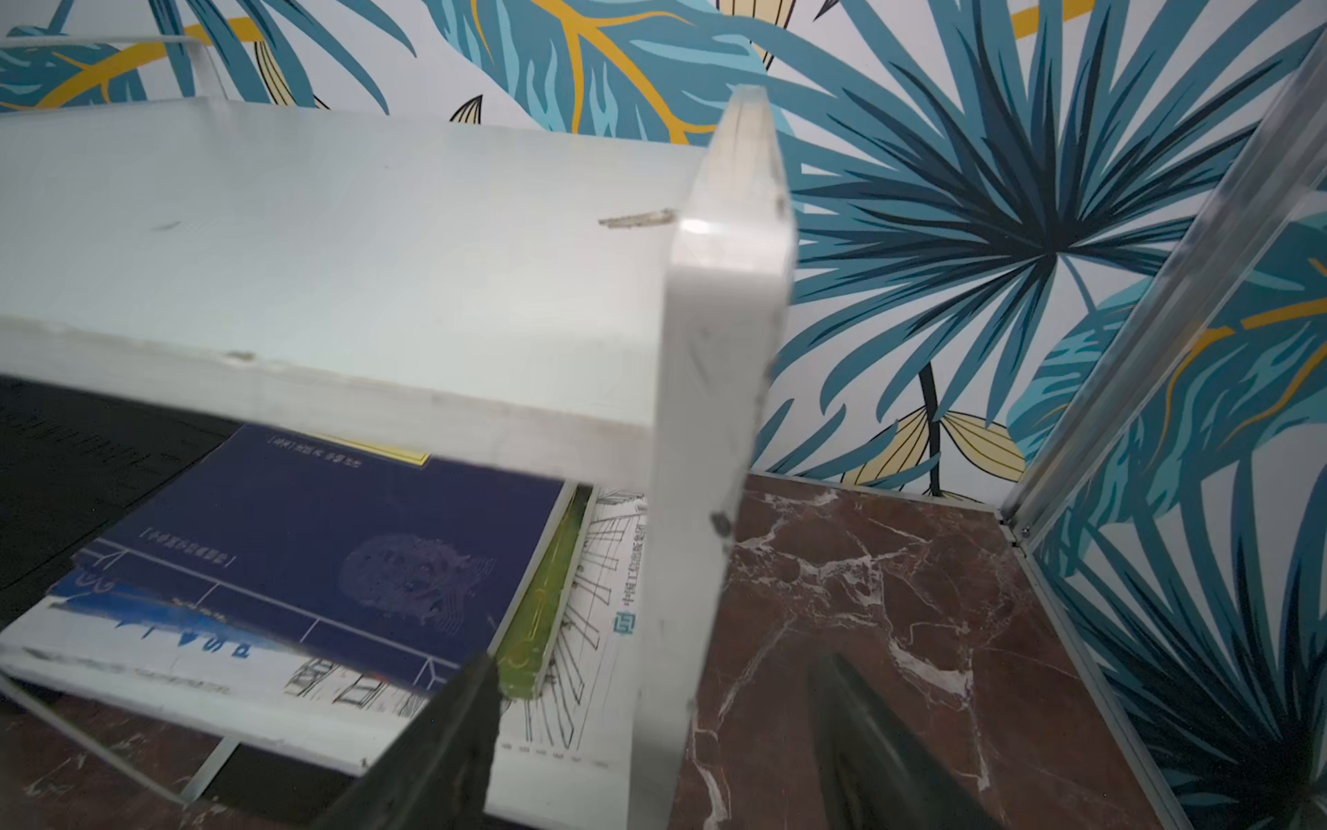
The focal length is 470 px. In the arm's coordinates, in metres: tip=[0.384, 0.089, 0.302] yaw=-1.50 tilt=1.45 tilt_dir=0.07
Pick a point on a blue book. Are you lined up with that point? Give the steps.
Blue book: pixel (324, 561)
Spot straight below the gripper: (655, 673)
Error right in the image: about -0.141 m
Error up in the image: about 0.081 m
Image right, in the arm's axes = (cos(yaw), sin(yaw)) = (cos(-1.50), sin(-1.50)) = (0.071, -0.997)
Image up, in the arm's axes = (-sin(yaw), cos(yaw)) = (0.997, 0.071)
Move = error right * image right + error up * image up = -0.141 * (0.071, -0.997) + 0.081 * (0.997, 0.071) = (0.071, 0.146) m
Goal = tip + move = (0.384, 0.089) + (0.071, 0.146) = (0.455, 0.235) m
Distance to move = sqrt(0.071^2 + 0.146^2) = 0.162 m
Lined up (within 0.02 m)? 0.162 >= 0.02, so no
